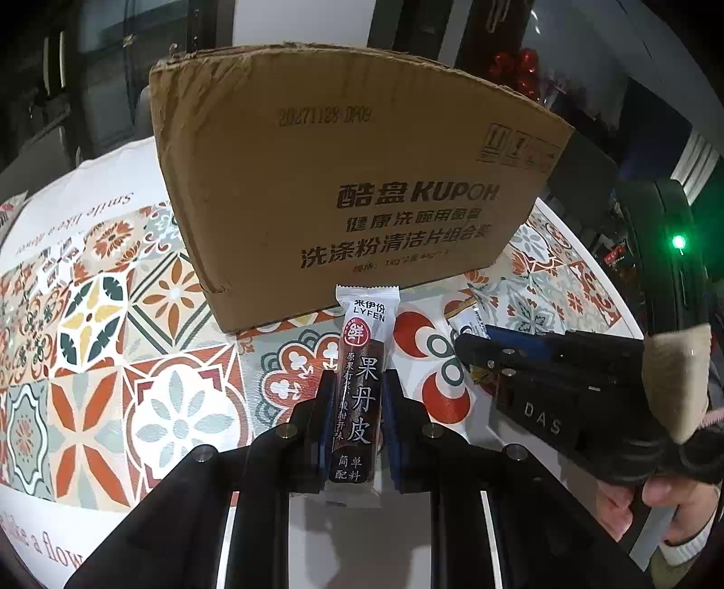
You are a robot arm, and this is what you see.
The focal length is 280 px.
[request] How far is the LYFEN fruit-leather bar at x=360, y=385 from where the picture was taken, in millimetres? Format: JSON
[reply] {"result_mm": 112}
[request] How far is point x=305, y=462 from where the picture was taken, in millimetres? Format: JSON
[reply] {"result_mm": 72}
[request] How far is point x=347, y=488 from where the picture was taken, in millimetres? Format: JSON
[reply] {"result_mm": 95}
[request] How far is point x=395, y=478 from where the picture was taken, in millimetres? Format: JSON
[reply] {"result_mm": 71}
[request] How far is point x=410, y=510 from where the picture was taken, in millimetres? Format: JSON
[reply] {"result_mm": 121}
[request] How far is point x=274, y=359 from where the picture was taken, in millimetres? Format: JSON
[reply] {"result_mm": 161}
